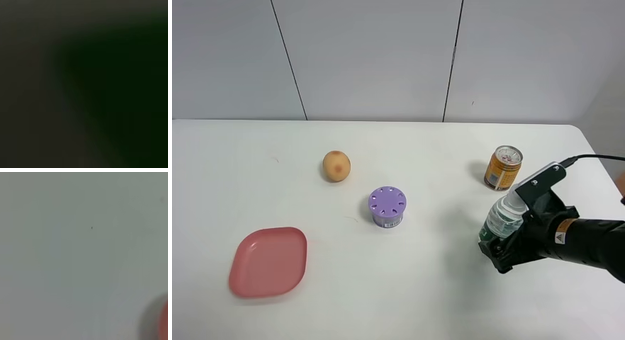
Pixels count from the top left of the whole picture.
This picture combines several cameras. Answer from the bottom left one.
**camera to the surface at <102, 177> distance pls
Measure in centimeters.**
Its depth is about 47.9 cm.

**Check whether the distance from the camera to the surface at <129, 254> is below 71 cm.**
Yes.

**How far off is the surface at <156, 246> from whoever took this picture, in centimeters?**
I'd estimate 41.8 cm.

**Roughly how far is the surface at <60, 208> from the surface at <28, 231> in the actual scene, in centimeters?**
That's roughly 4.9 cm.

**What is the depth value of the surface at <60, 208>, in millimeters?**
Roughly 454 mm from the viewpoint.

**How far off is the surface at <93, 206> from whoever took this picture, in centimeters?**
Estimated at 45.3 cm.

